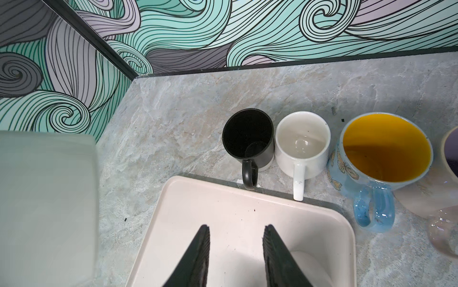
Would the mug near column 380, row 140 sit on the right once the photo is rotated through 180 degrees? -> no
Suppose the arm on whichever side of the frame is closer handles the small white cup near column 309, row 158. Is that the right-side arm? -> yes
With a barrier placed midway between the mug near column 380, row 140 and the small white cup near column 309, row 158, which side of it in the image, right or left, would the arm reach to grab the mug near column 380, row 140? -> right
